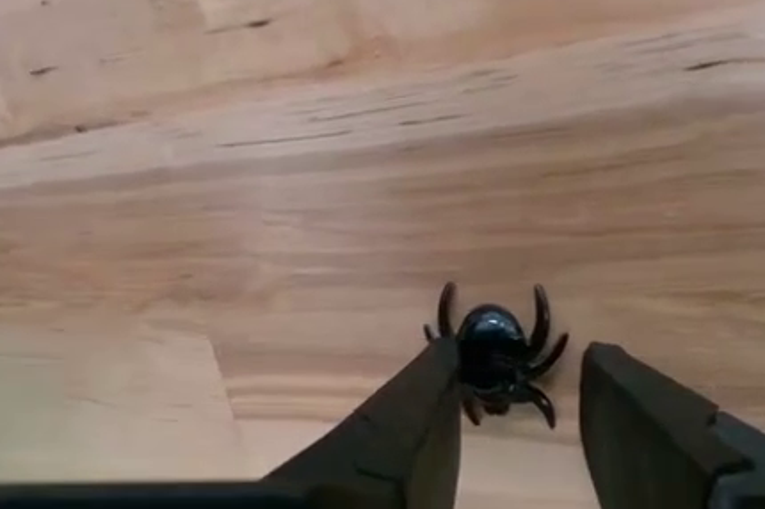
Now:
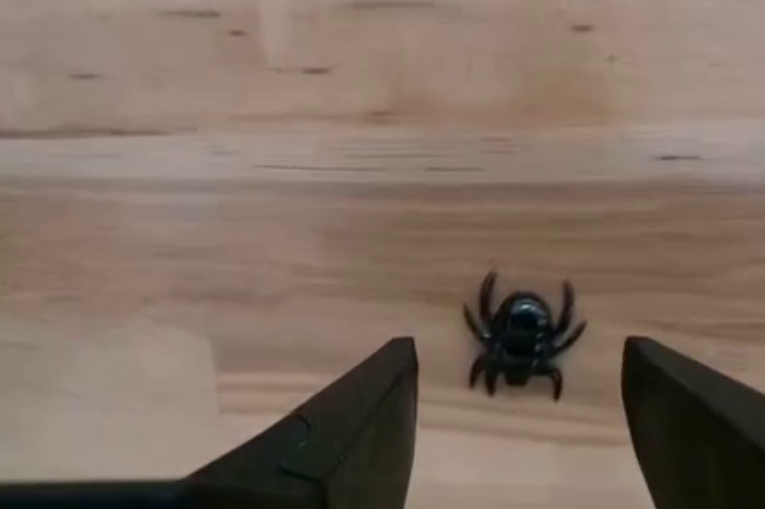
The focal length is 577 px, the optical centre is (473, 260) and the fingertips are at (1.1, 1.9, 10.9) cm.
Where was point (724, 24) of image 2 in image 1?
out of view
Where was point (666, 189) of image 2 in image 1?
[697, 112]
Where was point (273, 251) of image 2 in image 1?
[254, 241]
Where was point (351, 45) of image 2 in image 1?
out of view
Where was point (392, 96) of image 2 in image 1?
[348, 39]
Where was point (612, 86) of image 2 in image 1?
out of view
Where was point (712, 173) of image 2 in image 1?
[758, 81]
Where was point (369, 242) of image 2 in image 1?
[351, 221]
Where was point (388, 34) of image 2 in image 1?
out of view
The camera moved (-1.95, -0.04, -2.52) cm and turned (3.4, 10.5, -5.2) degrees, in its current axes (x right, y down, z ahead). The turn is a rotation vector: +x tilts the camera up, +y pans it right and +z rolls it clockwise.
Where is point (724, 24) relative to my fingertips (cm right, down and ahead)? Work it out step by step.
Match in image 1: out of view, so can't triangulate
Estimated depth ≈ 11.0 cm
Right of the camera = (x - centre x) * depth / focal length = (724 - 473) * 11.0 / 577 = 4.8 cm
Down from the camera = (y - centre y) * depth / focal length = (24 - 260) * 11.0 / 577 = -4.5 cm
From the fingertips = (right, down, depth) - fingertips = (4.8, -4.5, 11.0) - (1.1, 1.9, 10.9) = (3.7, -6.4, 0.1) cm
Would the fingertips close on that exact spot? no
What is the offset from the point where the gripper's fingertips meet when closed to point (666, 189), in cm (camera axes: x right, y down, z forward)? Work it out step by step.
Match in image 1: (697, 112)
Lens distortion: small
With the camera's turn undone = (697, 112) rotated by (-3.4, -10.5, 5.2) degrees = (590, 170)
Disparity in x = 590 - 666 = -76 px
Pixels from centre = 590 - 473 = 117 px
Depth = (focal length * move right - pixels from centre * move ahead) / disparity = (577 * (-1.95) - 117 * (-2.52)) / (-76) = (-1125.15 - (-294.84)) / (-76) = -830.31 / (-76) = 10.9 cm
Right of the camera = (x - centre x) * depth / focal length = (666 - 473) * 10.9 / 577 = 3.6 cm
Down from the camera = (y - centre y) * depth / focal length = (189 - 260) * 10.9 / 577 = -1.3 cm
From the fingertips = (right, down, depth) - fingertips = (3.6, -1.3, 10.9) - (1.1, 1.9, 10.9) = (2.5, -3.2, 0.0) cm
Would the fingertips close on that exact spot? no
